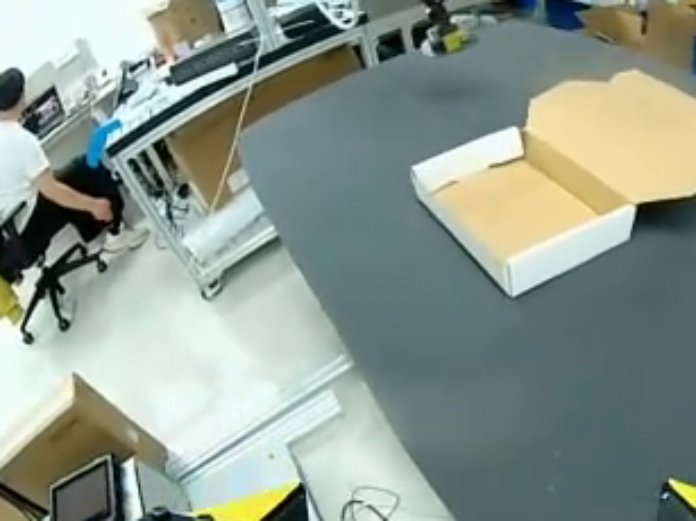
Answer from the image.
Question: Of the box at pixel (529,202) and pixel (511,472), which one is farther from the camera? Reply in plain English.
Answer: Of pixel (511,472) and the box at pixel (529,202), the more remote from the camera is the box at pixel (529,202).

Question: Checking: how far is the box at pixel (529,202) from pixel (404,57)? No need to be exact. Reply in plain English.
Answer: As the crow flies, the box at pixel (529,202) to pixel (404,57) is 60 cm.

Question: What's farther from the viewpoint: pixel (404,57) or pixel (284,216)? Reply in plain English.
Answer: Of pixel (404,57) and pixel (284,216), the one farther from the camera is pixel (404,57).

